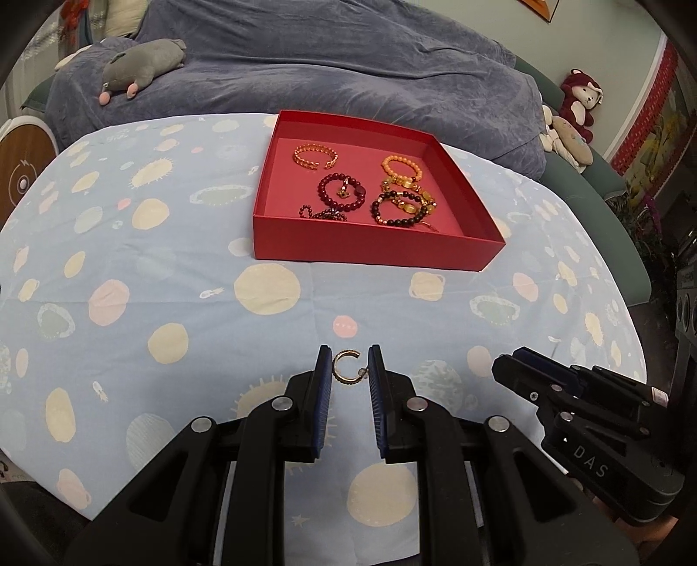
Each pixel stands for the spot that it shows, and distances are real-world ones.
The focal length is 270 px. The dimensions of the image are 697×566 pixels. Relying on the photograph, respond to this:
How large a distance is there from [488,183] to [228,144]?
17.65 inches

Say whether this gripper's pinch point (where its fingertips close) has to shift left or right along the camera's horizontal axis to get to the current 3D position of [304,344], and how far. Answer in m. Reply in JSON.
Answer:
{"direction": "left", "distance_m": 0.032}

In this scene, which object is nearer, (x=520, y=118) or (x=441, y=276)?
(x=441, y=276)

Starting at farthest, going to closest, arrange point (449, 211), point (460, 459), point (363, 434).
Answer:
1. point (449, 211)
2. point (363, 434)
3. point (460, 459)

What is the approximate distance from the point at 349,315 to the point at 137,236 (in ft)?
0.732

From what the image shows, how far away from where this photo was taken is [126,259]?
0.187m

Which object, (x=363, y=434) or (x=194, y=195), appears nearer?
(x=363, y=434)

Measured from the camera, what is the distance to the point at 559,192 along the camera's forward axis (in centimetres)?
89.3

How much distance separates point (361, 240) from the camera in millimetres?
216

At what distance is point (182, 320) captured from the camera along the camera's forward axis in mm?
175

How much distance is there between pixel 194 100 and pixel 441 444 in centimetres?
98.8

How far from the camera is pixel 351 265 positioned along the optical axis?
24.1 cm

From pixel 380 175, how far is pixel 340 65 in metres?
0.972

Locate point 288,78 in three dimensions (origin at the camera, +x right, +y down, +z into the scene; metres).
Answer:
(-0.204, -0.687, 0.693)

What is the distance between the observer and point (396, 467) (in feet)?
0.495

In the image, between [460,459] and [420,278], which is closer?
[460,459]

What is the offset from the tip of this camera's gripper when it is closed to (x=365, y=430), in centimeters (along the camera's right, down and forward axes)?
(1.2, 6.6, 3.3)

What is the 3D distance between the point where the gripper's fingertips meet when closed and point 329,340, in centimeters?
6.8

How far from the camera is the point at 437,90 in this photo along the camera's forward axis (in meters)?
0.952

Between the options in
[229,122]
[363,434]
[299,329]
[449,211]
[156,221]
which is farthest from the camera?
[229,122]

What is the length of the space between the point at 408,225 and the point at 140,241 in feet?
0.932

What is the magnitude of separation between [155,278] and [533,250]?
47.8cm

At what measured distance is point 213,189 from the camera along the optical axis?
260mm

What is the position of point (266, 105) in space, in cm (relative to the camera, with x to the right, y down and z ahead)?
(-26.1, -55.9, 68.2)

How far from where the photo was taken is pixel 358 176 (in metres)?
0.327

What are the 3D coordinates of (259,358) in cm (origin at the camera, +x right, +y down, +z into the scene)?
(-6.3, 5.3, 17.6)

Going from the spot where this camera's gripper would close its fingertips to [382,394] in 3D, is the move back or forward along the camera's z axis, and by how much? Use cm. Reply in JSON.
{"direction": "back", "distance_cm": 4.4}
